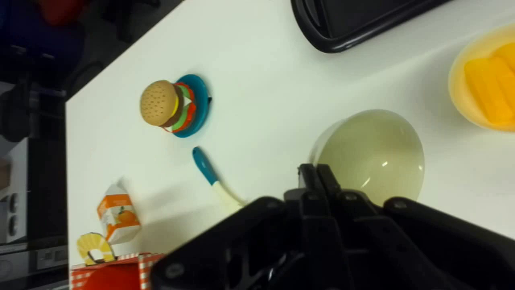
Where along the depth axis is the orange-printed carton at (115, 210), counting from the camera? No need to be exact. Depth: 49 cm.
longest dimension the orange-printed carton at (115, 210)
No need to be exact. Around 9 cm, longest side.
